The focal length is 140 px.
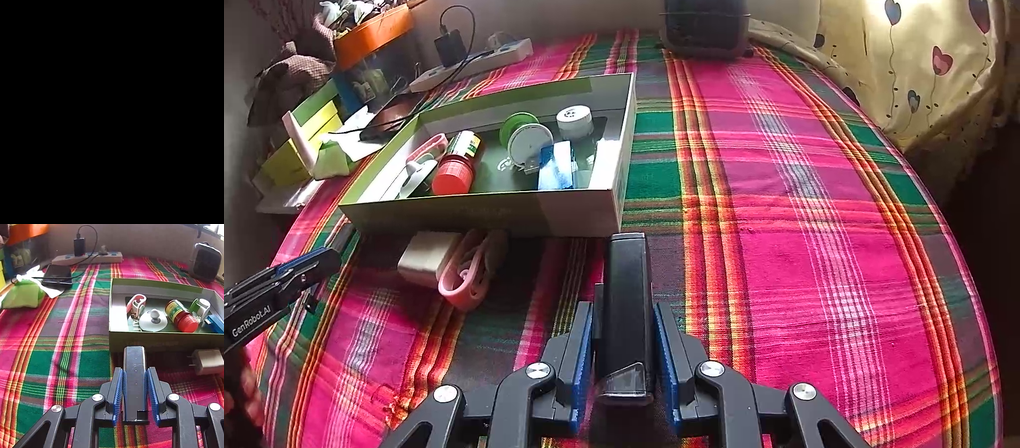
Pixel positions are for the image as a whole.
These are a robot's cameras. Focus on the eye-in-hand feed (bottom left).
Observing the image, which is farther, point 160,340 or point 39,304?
point 39,304

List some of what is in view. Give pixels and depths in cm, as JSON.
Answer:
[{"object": "red-capped bottle", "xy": [180, 315], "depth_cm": 18.0}, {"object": "open green box", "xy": [178, 338], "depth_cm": 14.9}, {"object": "green-white roll", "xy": [200, 305], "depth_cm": 20.3}, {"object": "green packet", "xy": [22, 294], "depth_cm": 21.4}, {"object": "white charger plug", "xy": [207, 362], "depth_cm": 13.3}, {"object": "phone", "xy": [58, 276], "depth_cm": 29.6}]

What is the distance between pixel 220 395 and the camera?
119 mm

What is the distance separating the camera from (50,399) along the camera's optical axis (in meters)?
0.129

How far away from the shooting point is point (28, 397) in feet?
0.419

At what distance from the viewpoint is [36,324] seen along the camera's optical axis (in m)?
0.211

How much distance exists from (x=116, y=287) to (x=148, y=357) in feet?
0.515

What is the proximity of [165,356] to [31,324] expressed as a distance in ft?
0.734

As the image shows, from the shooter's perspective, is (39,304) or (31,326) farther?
(39,304)

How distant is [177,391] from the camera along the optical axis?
13.2cm

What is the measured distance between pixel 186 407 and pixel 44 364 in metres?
0.163

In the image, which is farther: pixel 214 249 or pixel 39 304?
pixel 214 249

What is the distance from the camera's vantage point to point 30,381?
0.142 metres

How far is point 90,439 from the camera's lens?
49 millimetres

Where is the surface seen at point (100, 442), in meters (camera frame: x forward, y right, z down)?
(0.099, -0.016, 0.100)

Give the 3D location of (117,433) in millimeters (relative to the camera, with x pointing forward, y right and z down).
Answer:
(105, 2, 94)

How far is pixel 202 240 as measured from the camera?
414mm

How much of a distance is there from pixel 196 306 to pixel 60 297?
269 mm
